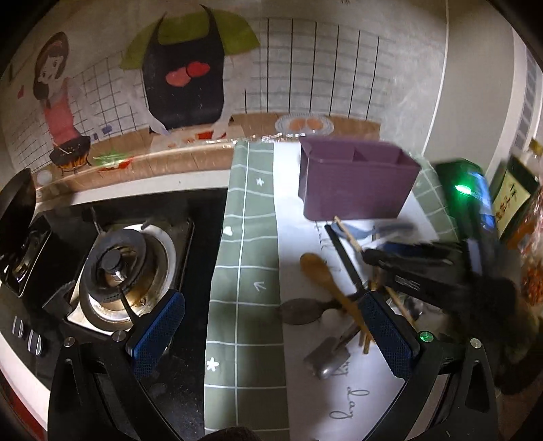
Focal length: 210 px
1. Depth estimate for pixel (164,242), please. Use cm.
Approximately 27.5 centimetres
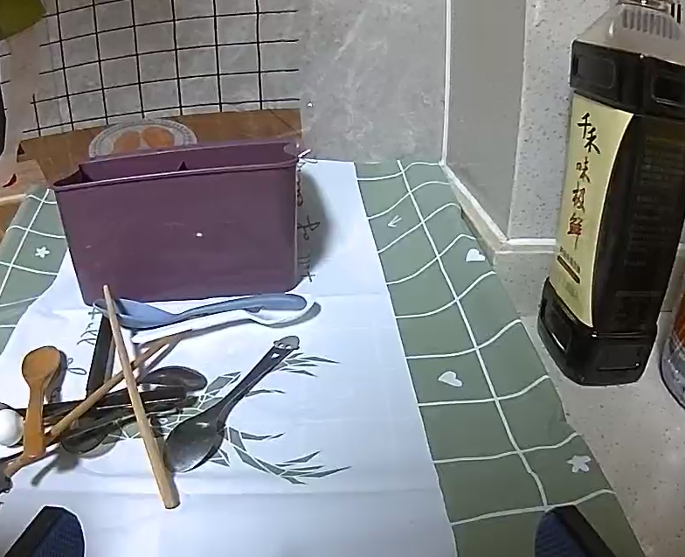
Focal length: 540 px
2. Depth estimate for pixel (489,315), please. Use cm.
Approximately 35.9 centimetres
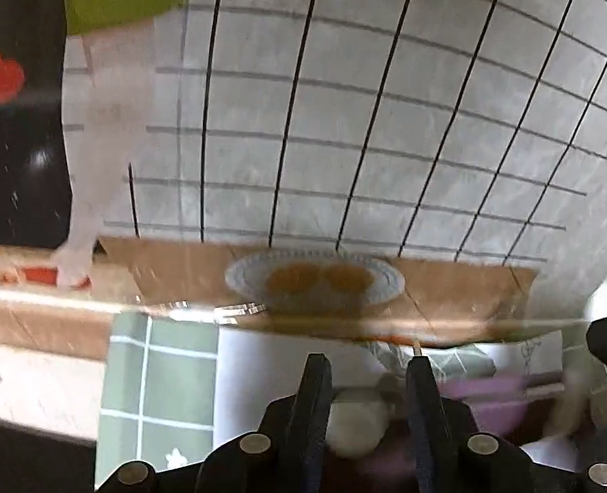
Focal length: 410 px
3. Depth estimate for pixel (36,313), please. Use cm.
Approximately 25.6 centimetres
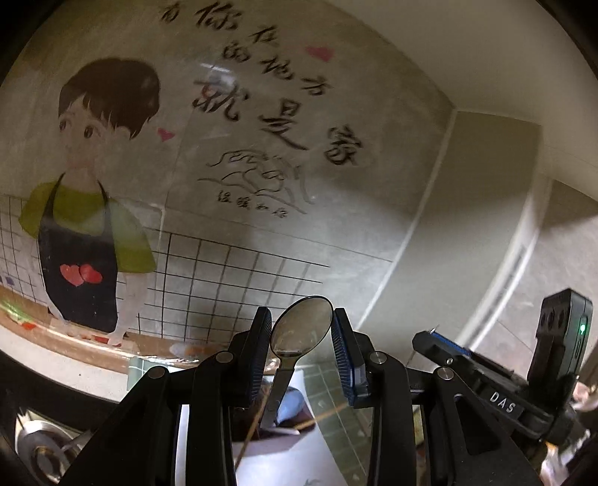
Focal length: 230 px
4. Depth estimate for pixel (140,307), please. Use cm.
Approximately 28.2 centimetres
